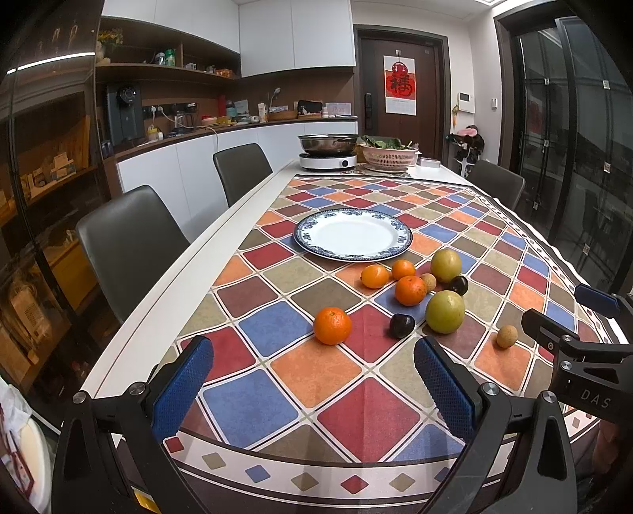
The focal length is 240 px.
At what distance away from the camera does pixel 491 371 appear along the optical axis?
0.20 metres

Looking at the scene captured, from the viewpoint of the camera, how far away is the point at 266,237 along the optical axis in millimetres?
472

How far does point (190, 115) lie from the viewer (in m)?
1.39

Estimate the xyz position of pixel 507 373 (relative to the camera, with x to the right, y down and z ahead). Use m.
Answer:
(0.214, 0.115, 0.187)

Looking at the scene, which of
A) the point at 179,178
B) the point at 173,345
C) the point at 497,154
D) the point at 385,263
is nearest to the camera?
the point at 173,345

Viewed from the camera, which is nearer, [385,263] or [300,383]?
[300,383]

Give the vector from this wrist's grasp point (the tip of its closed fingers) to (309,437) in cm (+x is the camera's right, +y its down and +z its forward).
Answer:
(-0.4, 10.7, 3.9)

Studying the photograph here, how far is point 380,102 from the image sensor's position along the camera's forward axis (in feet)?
6.66

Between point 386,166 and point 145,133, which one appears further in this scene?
point 145,133

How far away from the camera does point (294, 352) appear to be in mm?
247

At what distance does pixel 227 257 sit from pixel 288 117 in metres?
2.08

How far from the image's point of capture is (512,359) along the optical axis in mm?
199

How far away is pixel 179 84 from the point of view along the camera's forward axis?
1.25 meters

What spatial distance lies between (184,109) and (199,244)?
1657mm

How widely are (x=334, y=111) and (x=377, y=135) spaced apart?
0.55m

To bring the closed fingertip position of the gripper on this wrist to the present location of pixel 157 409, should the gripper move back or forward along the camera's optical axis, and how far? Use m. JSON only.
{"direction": "back", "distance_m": 0.074}

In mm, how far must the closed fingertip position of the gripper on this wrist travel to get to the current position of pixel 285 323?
158

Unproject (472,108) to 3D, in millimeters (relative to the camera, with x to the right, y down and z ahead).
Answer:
(1628, -1639, 1682)

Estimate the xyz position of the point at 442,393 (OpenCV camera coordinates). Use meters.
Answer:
(0.050, 0.048, 0.076)

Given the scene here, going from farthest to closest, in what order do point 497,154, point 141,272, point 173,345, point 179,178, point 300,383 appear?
point 497,154
point 179,178
point 141,272
point 173,345
point 300,383

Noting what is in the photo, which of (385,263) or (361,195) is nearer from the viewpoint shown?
(385,263)

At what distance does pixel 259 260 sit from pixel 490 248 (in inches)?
17.86

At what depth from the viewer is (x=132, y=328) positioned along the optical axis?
0.896 feet

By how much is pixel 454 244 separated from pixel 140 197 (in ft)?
3.17

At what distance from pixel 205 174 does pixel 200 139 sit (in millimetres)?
219

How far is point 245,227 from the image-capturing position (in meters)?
0.52

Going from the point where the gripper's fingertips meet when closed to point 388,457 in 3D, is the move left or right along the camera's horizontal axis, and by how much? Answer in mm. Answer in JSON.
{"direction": "right", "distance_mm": 61}
